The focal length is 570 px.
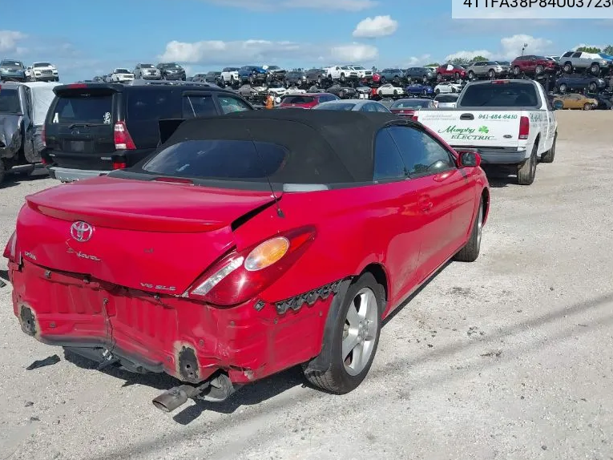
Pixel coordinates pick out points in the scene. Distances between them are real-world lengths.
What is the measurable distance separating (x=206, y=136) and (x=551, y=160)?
42.3 ft

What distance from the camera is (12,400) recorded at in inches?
135

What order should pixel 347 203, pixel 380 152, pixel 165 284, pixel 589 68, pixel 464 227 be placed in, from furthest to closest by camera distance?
1. pixel 589 68
2. pixel 464 227
3. pixel 380 152
4. pixel 347 203
5. pixel 165 284

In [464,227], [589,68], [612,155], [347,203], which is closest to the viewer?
[347,203]

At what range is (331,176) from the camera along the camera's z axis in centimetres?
353

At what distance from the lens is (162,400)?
8.90 feet

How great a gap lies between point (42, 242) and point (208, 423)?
4.47ft

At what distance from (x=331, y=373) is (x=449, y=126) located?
328 inches

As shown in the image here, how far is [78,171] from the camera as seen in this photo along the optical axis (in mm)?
8601

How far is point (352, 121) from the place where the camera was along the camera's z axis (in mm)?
4060

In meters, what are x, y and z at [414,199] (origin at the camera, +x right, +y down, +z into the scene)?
(0.77, -0.22, 4.09)

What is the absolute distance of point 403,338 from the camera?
14.0 feet

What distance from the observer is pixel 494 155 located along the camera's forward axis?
10.4m

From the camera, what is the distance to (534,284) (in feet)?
18.1

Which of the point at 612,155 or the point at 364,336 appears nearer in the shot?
the point at 364,336

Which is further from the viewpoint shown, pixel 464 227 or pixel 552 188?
pixel 552 188

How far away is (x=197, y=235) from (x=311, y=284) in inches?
25.0

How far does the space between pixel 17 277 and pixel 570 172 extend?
1256cm

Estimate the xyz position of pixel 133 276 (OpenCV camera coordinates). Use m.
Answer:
(-0.85, 0.23, 2.81)

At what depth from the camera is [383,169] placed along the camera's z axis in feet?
13.0

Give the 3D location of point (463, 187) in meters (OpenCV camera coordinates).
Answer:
(1.43, -0.38, 5.24)

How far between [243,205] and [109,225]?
0.68m

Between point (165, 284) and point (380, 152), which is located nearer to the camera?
point (165, 284)
